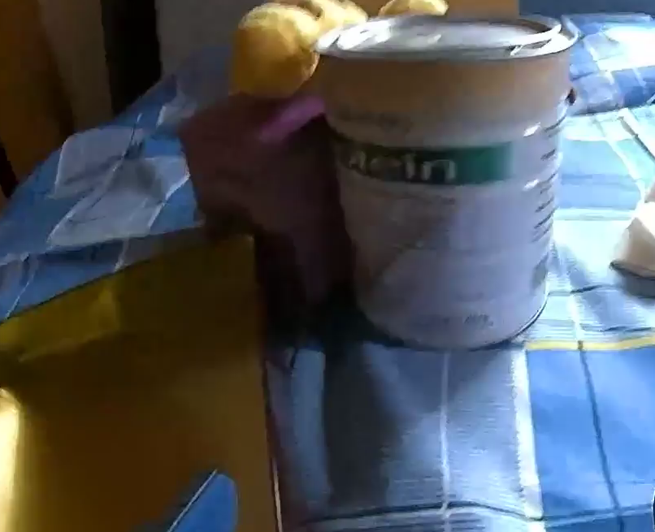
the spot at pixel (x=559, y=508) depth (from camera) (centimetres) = 18.0
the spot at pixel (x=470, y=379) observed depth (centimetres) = 25.5
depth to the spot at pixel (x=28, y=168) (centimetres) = 117.9
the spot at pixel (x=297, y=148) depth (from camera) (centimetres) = 27.2
